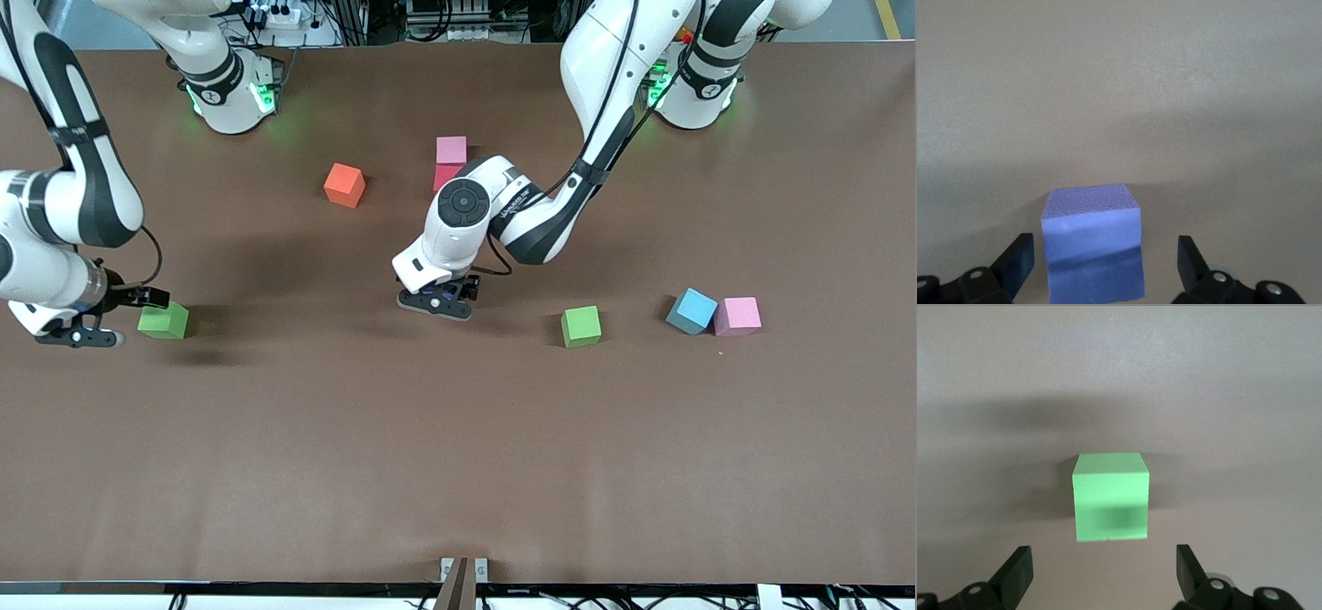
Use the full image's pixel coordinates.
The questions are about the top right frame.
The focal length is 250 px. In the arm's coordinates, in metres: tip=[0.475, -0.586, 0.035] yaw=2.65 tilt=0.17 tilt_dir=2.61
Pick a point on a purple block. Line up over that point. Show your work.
Purple block: pixel (1092, 249)
Spot straight below the gripper: (1106, 247)
Error right in the picture ≈ -0.010 m
Error up in the picture ≈ 0.010 m
Picture right, in the arm's axes = (cos(yaw), sin(yaw)) = (cos(2.65), sin(2.65)) = (-0.882, 0.472)
Picture up, in the arm's axes = (-sin(yaw), cos(yaw)) = (-0.472, -0.882)
Move = error right · picture right + error up · picture up = -0.010 · (-0.882, 0.472) + 0.010 · (-0.472, -0.882) = (0.004, -0.014) m
Target = tip + move = (0.475, -0.586) + (0.004, -0.014) = (0.479, -0.600) m
Length of the move = √(0.004² + (-0.014)²) = 0.015 m
Lined up to begin with (within 0.02 m)? 0.015 < 0.02, so yes
